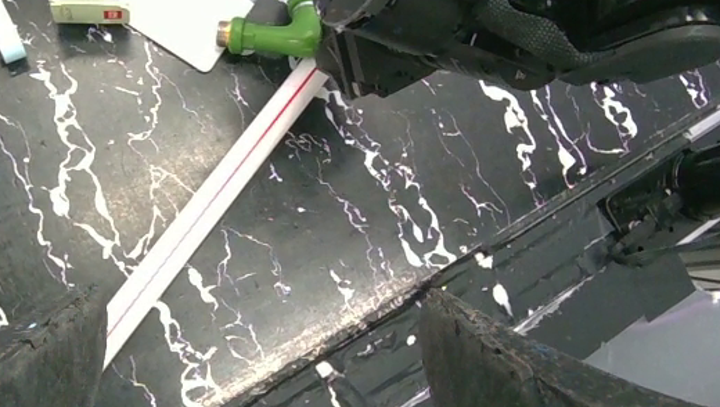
- the spot at pixel (357, 205) camera depth: 482 mm
- Euclidean the spot at pixel (575, 183)–the spot at pixel (391, 244): 188 mm
- camera-to-spot at pixel (353, 125) distance: 494 mm
